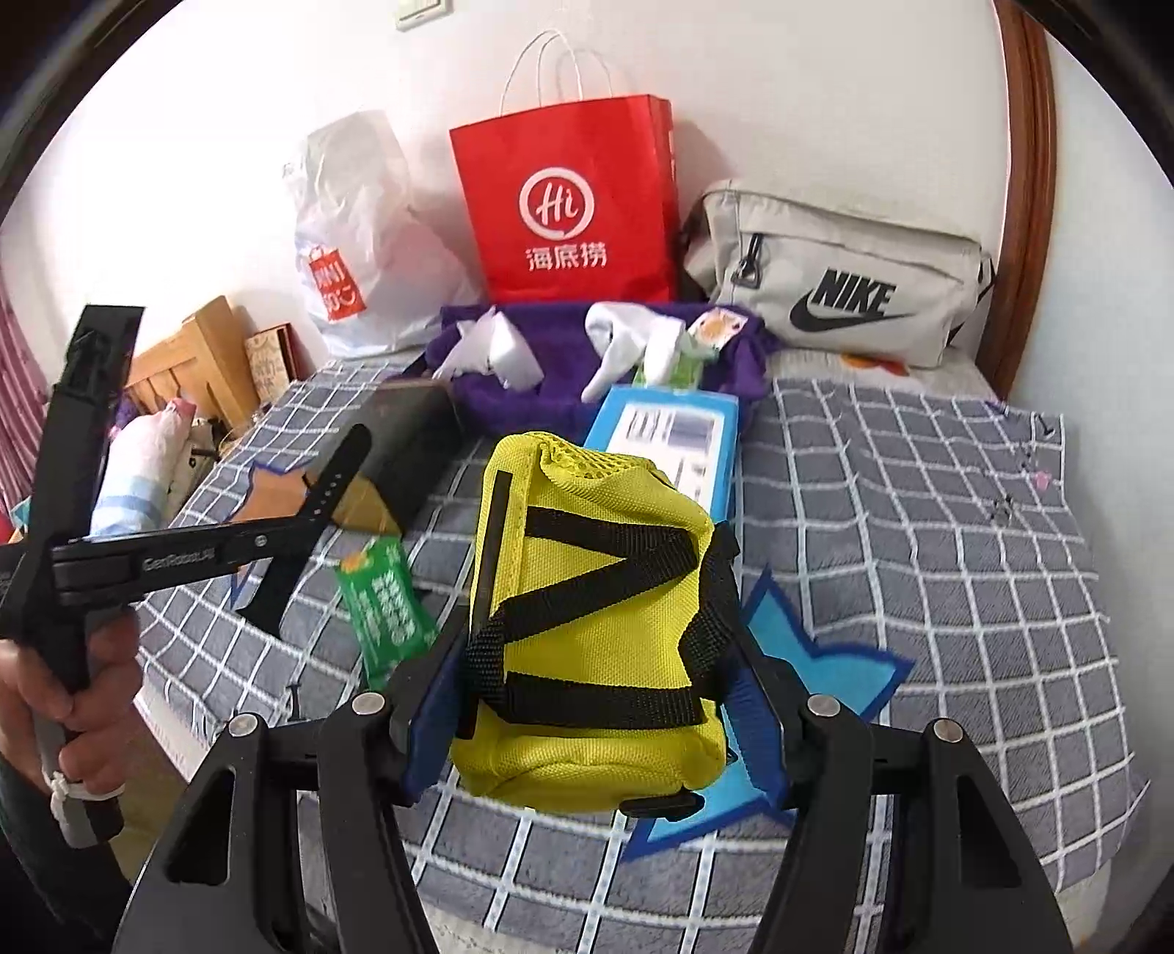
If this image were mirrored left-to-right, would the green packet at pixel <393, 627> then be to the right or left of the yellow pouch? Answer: right
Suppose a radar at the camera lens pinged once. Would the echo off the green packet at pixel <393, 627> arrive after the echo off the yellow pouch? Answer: yes
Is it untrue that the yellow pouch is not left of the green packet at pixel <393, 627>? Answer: no
